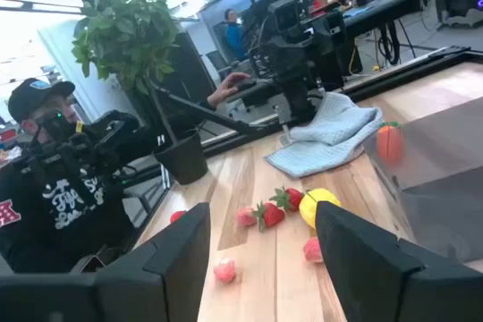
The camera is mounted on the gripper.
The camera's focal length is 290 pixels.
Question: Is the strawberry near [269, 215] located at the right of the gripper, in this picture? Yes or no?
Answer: Yes.

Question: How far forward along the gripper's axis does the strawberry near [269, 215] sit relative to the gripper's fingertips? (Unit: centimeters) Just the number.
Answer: 25.3

